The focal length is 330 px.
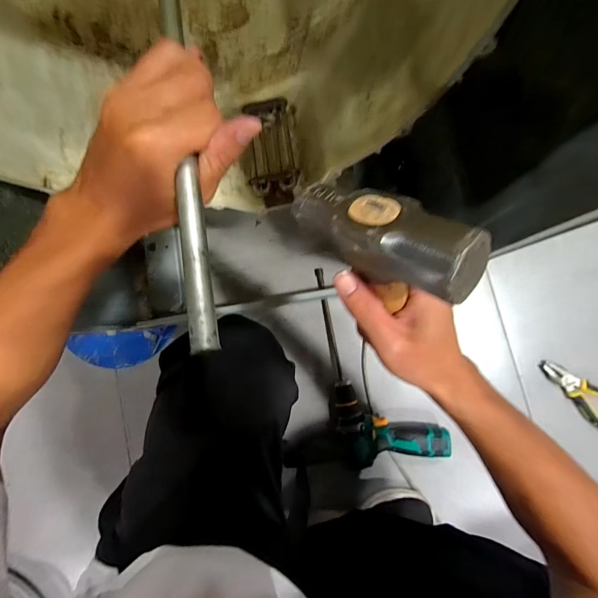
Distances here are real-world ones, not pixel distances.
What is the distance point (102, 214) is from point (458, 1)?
1.129 feet

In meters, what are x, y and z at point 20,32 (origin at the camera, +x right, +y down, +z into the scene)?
(-0.329, -0.318, 0.377)

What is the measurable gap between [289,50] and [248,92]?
0.279ft

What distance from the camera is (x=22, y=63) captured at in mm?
377

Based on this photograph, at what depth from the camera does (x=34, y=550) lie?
27.16 inches

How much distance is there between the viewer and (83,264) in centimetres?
21.7

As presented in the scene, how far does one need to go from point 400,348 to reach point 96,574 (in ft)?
1.49

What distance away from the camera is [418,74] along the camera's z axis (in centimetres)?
32.5

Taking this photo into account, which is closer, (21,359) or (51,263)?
(51,263)

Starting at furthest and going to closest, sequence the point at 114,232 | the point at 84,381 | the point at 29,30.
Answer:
the point at 84,381 > the point at 29,30 > the point at 114,232

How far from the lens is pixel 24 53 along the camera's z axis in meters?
0.38

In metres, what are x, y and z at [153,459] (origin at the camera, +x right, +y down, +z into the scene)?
(-0.146, 0.159, 0.346)

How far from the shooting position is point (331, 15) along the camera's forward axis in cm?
42.6

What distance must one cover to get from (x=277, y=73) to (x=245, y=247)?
1.101ft

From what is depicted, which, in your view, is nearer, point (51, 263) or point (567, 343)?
point (51, 263)

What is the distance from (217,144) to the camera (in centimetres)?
17.9

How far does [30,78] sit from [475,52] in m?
0.49

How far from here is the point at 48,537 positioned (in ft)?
2.30

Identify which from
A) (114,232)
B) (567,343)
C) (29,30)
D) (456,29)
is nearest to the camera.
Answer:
(114,232)

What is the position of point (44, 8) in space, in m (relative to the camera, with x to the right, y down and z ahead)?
(-0.316, -0.363, 0.392)

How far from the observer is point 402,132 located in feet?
1.20

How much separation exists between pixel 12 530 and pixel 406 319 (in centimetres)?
89.4
